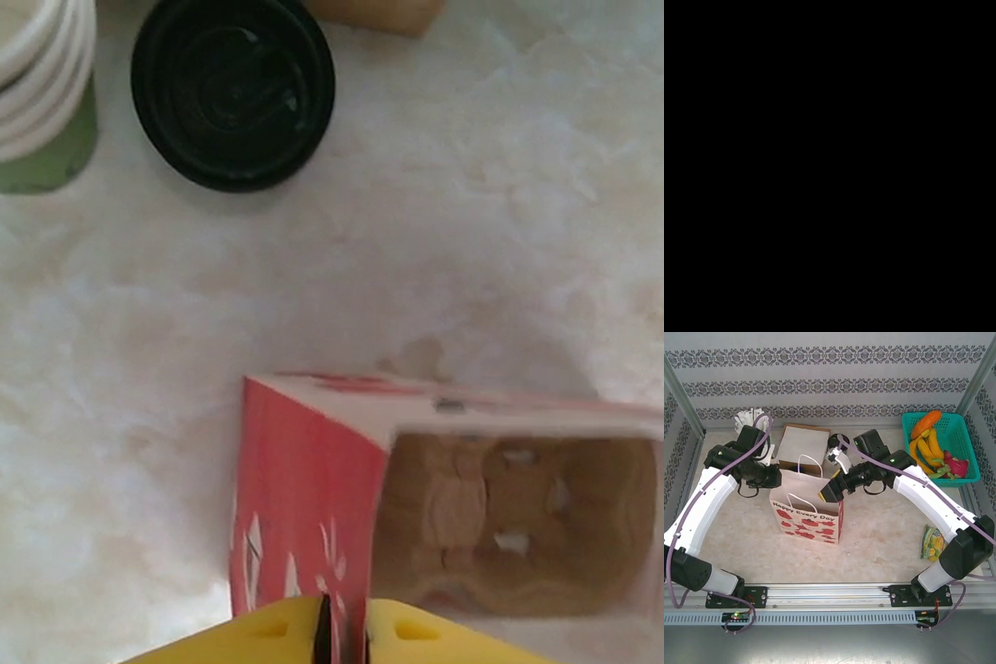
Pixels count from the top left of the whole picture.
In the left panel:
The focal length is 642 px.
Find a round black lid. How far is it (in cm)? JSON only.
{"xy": [232, 90], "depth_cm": 29.6}
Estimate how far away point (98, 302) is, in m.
0.307
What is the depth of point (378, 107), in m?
0.334
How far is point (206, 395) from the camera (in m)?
0.321
